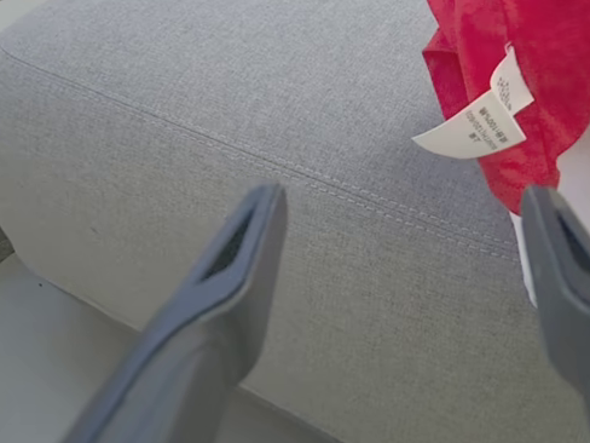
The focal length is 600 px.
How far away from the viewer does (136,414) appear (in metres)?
0.070

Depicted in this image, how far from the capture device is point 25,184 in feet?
1.630

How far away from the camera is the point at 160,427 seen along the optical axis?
6.9 centimetres

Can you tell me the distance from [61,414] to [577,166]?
54.0 centimetres

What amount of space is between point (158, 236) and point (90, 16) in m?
0.191

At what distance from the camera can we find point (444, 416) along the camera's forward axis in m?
0.383

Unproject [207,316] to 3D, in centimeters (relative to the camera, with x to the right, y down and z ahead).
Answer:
(-1.1, 1.2, 8.1)

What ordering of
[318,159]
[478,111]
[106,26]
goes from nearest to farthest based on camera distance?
[478,111], [318,159], [106,26]

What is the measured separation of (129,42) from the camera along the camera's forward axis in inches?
17.90

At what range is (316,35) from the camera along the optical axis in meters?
0.447

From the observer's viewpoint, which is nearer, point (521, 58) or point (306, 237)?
point (521, 58)

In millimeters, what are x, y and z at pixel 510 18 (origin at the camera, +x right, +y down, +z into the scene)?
(77, -72, 196)

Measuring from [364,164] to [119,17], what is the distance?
9.66 inches

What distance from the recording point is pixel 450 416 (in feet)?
1.250

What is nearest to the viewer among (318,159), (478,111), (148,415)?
(148,415)

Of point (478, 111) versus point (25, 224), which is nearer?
point (478, 111)

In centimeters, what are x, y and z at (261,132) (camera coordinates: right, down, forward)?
(-2.1, -6.0, 39.3)

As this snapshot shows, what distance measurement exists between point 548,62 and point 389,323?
0.208 m

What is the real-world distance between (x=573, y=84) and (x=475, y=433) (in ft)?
0.853

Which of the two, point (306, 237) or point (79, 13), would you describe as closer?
point (306, 237)

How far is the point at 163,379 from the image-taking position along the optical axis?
7.3 cm

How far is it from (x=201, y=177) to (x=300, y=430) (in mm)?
309

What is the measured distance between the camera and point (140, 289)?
1.586 ft
